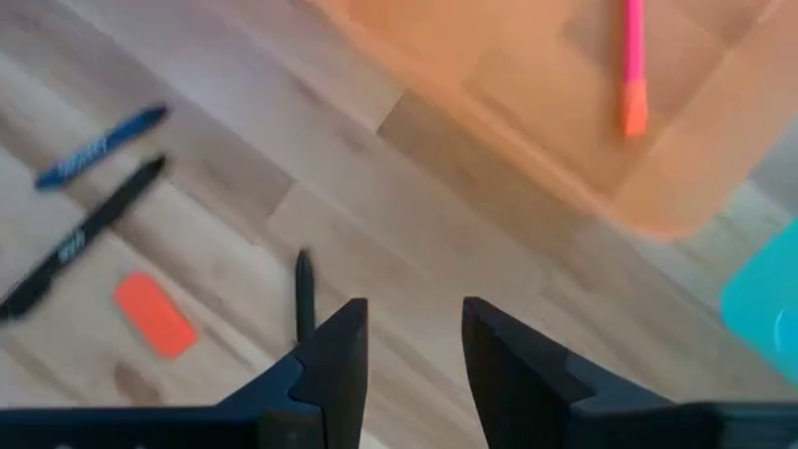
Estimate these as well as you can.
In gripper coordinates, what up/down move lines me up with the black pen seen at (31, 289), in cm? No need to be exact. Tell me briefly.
It's 6 centimeters down.
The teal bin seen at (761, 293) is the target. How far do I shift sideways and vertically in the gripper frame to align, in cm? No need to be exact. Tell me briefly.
Shift 16 centimeters right and 3 centimeters down.
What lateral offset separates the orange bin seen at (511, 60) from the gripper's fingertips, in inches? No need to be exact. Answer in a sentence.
To line the gripper up with the orange bin seen at (511, 60), it needs to move 2 inches right.
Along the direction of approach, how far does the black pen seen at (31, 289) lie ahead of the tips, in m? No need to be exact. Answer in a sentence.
The gripper's remaining advance to be level with the black pen seen at (31, 289) is 0.13 meters.
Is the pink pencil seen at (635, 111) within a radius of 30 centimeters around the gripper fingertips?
yes
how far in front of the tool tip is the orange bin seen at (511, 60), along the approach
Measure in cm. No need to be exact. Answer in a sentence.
To be level with the orange bin seen at (511, 60), the gripper must still advance 14 centimeters.
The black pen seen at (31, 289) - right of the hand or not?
no
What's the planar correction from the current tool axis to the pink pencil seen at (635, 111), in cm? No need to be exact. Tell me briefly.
Move the gripper 11 centimeters right and 4 centimeters up.
